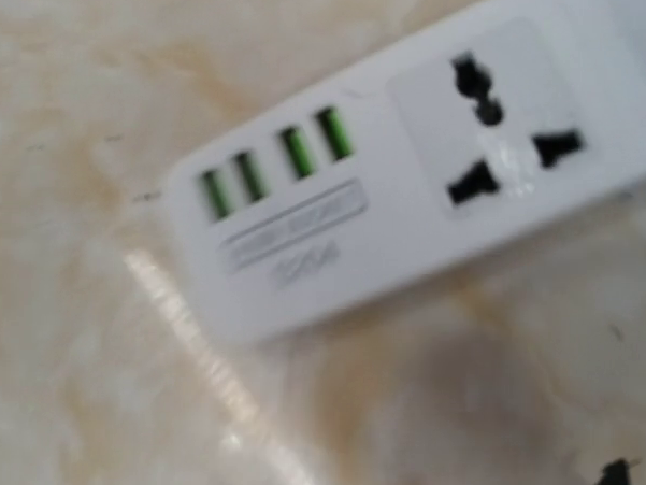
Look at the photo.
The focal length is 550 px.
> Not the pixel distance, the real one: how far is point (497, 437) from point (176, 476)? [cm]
9.7 cm
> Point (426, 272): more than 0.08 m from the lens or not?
yes
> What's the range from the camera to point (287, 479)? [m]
0.150 m
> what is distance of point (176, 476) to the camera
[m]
0.160 m
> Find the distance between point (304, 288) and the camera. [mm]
119 mm
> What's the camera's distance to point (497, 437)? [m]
0.134 m
